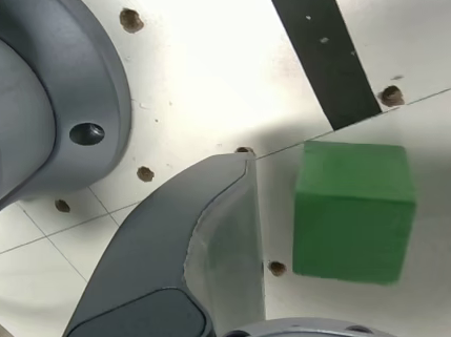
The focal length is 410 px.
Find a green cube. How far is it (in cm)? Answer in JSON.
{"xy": [353, 212], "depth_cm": 13.8}
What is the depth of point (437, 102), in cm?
15.2
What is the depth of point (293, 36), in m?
0.149
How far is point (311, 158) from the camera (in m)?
0.160
